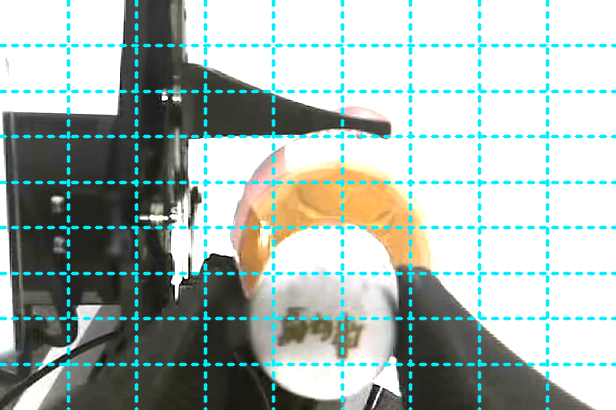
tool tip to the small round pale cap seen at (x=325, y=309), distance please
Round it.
About 1 cm from the small round pale cap seen at (x=325, y=309).
